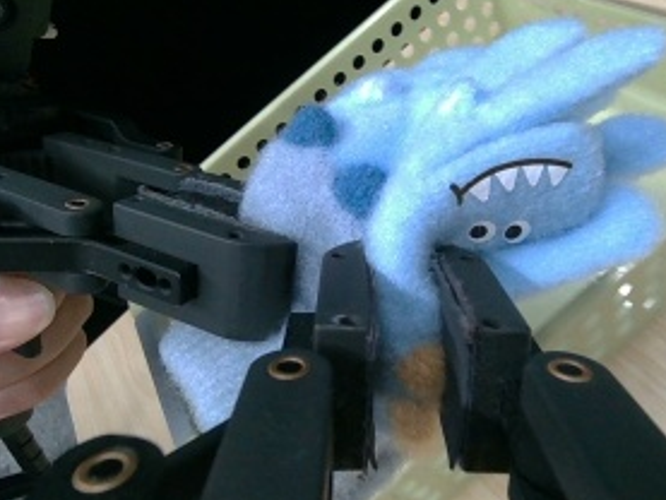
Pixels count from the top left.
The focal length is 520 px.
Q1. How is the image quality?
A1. slightly soft and grainy

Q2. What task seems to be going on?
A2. gripping fuzzy blue gloves

Q3. Pixel (256, 469): less than 6cm from camera? Yes or no?
A3. yes

Q4. How far from the camera would you say pixel (465, 340) is in cm? Tell me briefly.
A4. The depth of pixel (465, 340) is 6.7cm.

Q5. Where along the depth axis is pixel (453, 219), counting from the camera in cm? Tell me briefly.
A5. The range from the camera to pixel (453, 219) is 8.7cm.

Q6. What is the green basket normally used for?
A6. holding or storing items

Q7. The glove fabric at pixel (402, 282) — depth in cm? Use a full sentence.
A7. The photo places the glove fabric at pixel (402, 282) at a depth of 8.4cm.

